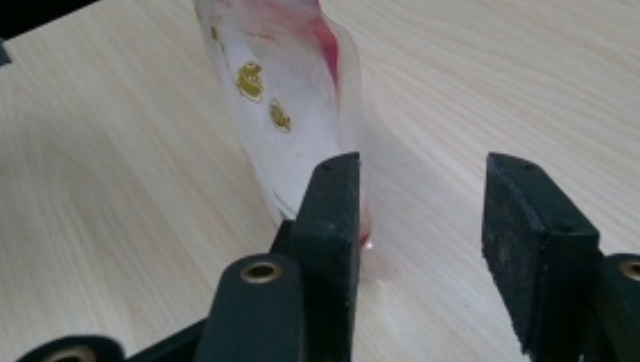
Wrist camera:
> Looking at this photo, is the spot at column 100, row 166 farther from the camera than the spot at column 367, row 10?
No.
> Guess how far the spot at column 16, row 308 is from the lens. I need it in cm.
About 29.0 cm.
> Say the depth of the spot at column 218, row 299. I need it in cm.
About 6.6 cm.
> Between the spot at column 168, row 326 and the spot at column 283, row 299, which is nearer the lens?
The spot at column 283, row 299.
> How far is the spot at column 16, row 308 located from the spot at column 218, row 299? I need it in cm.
About 27.5 cm.
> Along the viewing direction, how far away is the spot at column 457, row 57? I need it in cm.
About 35.5 cm.
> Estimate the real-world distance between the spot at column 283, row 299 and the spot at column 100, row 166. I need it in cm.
About 31.3 cm.
